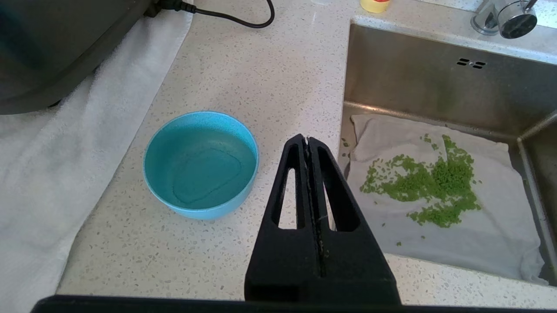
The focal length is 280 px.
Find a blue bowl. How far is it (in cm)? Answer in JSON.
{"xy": [199, 165], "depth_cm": 31.6}
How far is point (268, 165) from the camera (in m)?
0.33
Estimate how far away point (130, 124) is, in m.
0.34
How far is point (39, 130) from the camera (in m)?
0.32
